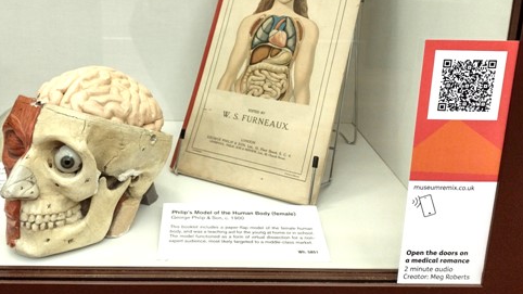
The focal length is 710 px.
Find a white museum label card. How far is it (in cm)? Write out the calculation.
Position in the image: (455, 160)
Edge pixels: (437, 283), (474, 42)
Span in the image = sqrt((474 - 437)^2 + (283 - 42)^2) = 244 px
True span ≈ 20.4 cm
Depth = focal length * true span / span in the image = 710 * 20.4 / 244 = 59.4 cm
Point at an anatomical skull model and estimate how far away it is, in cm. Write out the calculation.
Position in the image: (78, 160)
Edge pixels: (22, 253), (128, 77)
Span in the image = sqrt((128 - 22)^2 + (253 - 77)^2) = 205 px
True span ≈ 18.3 cm
Depth = focal length * true span / span in the image = 710 * 18.3 / 205 = 63.4 cm
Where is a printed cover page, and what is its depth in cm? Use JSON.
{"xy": [285, 27], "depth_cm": 76.9}
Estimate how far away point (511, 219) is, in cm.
61.1
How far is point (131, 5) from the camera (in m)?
0.84
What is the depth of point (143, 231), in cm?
68.2
